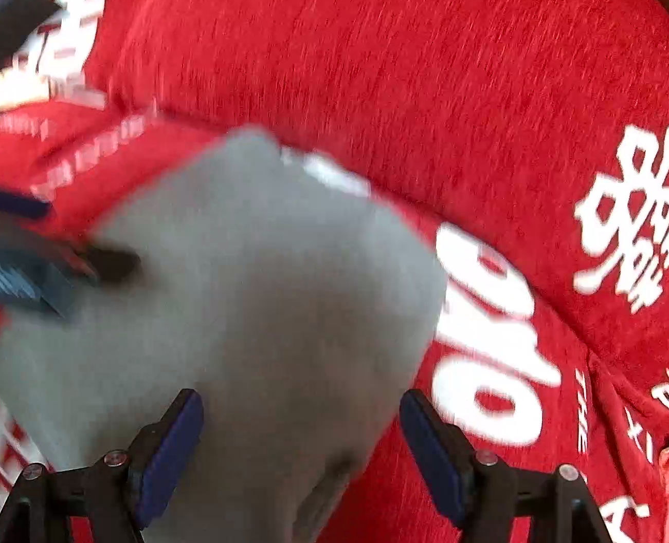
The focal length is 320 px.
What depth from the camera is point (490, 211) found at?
25.8 cm

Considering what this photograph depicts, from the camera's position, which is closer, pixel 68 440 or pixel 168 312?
pixel 68 440

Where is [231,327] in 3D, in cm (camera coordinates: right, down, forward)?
(-5.3, 2.9, 15.6)

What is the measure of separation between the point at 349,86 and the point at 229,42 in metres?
0.127

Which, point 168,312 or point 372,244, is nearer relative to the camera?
point 168,312

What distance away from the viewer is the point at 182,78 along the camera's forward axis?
27.3 centimetres

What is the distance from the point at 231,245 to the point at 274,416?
0.106 m

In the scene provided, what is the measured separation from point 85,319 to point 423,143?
268 millimetres

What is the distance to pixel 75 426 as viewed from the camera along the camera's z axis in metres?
0.094

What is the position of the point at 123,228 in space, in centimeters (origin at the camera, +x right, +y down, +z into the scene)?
(-13.3, -3.1, 16.9)

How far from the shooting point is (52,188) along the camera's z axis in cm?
22.1

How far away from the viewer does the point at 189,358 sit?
0.452 feet

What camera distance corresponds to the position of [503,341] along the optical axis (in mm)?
243

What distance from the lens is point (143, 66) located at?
0.274 metres

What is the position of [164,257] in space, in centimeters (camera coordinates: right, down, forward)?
(-9.9, -1.1, 16.7)

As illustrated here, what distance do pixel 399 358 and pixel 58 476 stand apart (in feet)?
0.578

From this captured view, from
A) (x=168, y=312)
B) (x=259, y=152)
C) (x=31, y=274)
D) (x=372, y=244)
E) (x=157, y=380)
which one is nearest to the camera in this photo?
(x=31, y=274)

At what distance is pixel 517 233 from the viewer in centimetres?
25.7

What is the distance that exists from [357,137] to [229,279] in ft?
0.580

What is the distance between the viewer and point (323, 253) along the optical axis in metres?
0.206

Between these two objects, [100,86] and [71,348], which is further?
[100,86]

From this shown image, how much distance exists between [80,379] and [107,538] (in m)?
0.107

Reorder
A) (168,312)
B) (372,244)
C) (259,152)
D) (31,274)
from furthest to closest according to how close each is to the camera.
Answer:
(259,152) → (372,244) → (168,312) → (31,274)
